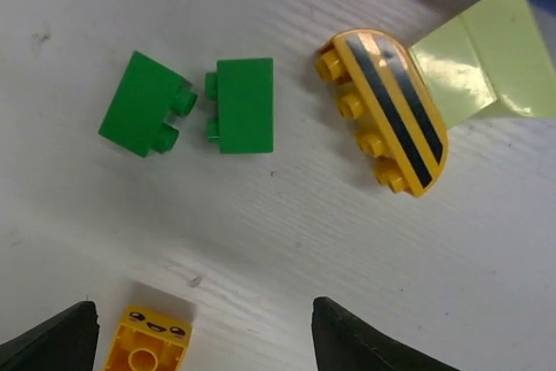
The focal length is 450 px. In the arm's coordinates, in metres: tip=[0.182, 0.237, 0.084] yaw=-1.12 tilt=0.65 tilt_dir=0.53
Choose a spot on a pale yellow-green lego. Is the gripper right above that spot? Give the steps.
Pale yellow-green lego: pixel (484, 64)
Going straight down, the gripper lands at: (216, 264)
Gap right in the image: about 0.092 m
Gap up in the image: about 0.079 m
Image right, in the arm's axes = (cos(yaw), sin(yaw)) = (cos(-1.12), sin(-1.12)) = (0.436, -0.900)
Image up, in the arm's axes = (-sin(yaw), cos(yaw)) = (0.900, 0.436)
Move = gap right * image right + gap up * image up = 0.092 * (0.436, -0.900) + 0.079 * (0.900, 0.436) = (0.111, -0.048) m
New position = tip + move = (0.182, 0.237) + (0.111, -0.048) = (0.293, 0.189) m
Length of the move = sqrt(0.111^2 + (-0.048)^2) = 0.121 m
Lined up (within 0.02 m)? 0.121 >= 0.02, so no
